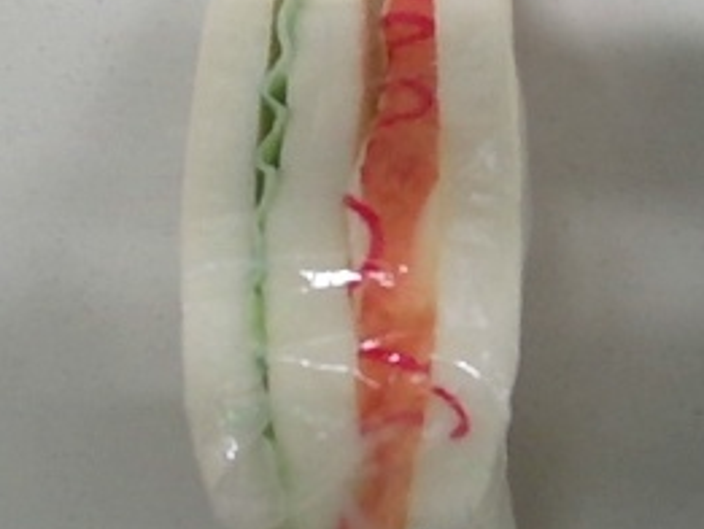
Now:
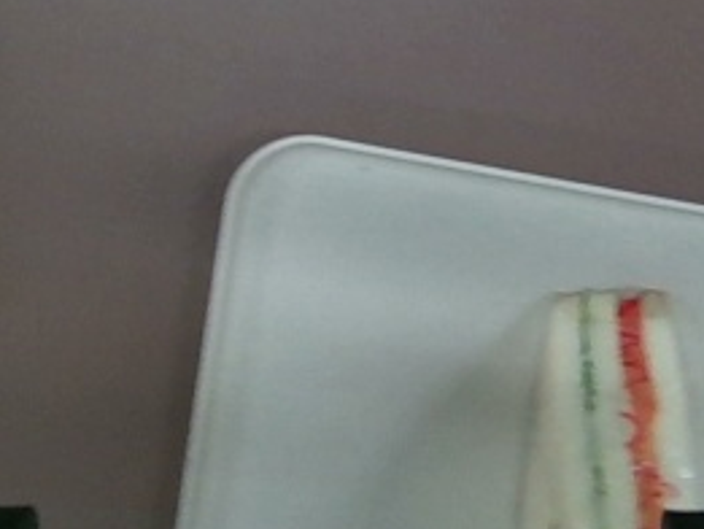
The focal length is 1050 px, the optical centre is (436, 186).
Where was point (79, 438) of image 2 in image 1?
out of view
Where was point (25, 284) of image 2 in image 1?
out of view
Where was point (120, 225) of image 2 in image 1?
out of view
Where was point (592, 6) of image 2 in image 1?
out of view
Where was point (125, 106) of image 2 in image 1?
out of view
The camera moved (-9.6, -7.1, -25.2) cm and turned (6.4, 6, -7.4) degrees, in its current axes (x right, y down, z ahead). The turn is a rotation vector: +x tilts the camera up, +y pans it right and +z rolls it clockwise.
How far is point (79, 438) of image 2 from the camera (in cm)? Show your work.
Match in image 1: out of view, so can't triangulate
Depth by eye ≈ 44.9 cm
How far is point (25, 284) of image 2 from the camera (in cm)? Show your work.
Match in image 1: out of view, so can't triangulate
Depth by eye ≈ 43.7 cm
